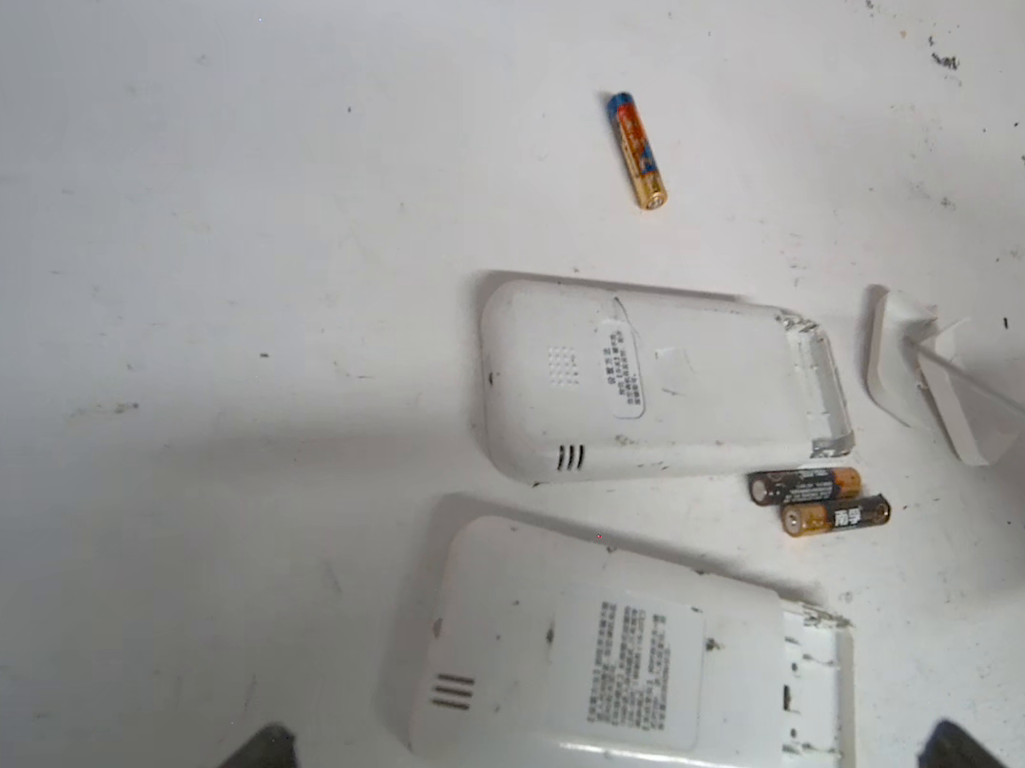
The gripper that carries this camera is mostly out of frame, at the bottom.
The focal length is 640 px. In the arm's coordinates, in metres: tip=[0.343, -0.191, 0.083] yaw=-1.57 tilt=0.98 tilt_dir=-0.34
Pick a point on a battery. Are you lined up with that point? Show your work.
Battery: pixel (847, 511)
Spot straight below the gripper: (483, 738)
Gap right in the image ≈ 0.124 m
Gap up in the image ≈ 0.061 m
Image right, in the arm's axes = (cos(yaw), sin(yaw)) = (cos(-1.57), sin(-1.57)) = (0.001, -1.000)
Image up, in the arm's axes = (-sin(yaw), cos(yaw)) = (1.000, 0.001)
Move = gap right × image right + gap up × image up = 0.124 × (0.001, -1.000) + 0.061 × (1.000, 0.001) = (0.061, -0.124) m
New position = tip + move = (0.343, -0.191) + (0.061, -0.124) = (0.404, -0.315) m
Distance to move = √(0.061² + (-0.124)²) = 0.138 m
Lined up (within 0.02 m)? 0.138 ≥ 0.02, so no
